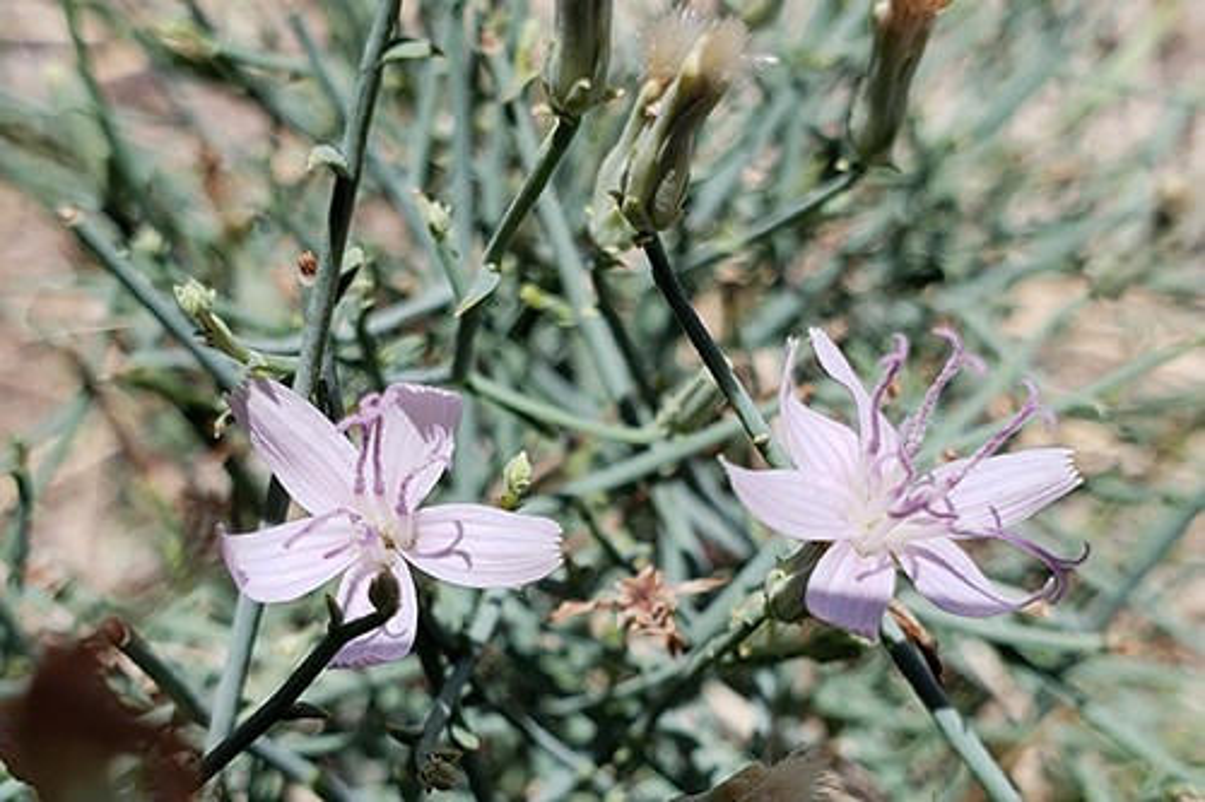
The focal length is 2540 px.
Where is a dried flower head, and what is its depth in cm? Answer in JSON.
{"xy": [644, 608], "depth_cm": 19.6}
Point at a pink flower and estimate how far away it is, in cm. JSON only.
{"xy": [900, 499], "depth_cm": 17.1}
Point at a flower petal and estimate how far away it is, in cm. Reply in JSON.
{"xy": [485, 545], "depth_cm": 16.9}
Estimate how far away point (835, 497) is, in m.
0.169
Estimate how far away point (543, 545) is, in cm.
16.8
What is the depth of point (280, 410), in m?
0.169
